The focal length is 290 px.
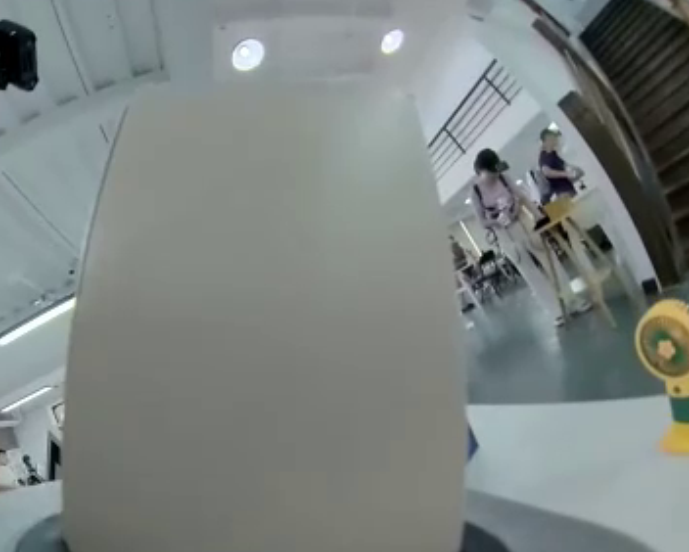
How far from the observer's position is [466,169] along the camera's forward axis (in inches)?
267.95

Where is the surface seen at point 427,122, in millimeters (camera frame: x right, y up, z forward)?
(2098, 3688, 7029)

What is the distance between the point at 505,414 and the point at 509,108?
6.779 m

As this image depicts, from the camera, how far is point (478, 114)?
6.031 metres

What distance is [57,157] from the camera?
138.8 cm

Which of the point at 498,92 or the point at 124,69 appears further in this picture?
the point at 498,92

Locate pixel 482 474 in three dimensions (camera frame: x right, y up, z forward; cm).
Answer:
(23.0, -29.4, 39.6)

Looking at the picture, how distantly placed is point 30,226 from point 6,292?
43.39 inches

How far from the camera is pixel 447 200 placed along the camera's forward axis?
25.063 feet

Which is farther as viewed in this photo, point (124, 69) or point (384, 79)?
point (384, 79)

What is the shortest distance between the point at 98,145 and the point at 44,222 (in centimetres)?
87.0

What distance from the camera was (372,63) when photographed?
273.81 inches

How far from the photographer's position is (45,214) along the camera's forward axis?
162.7 centimetres

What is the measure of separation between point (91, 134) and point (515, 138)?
6950 mm

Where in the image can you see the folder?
(265, 363)

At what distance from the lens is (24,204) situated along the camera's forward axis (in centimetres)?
141.1

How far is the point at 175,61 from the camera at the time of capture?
1.325m

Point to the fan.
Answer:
(672,374)

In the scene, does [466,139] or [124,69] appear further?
[466,139]
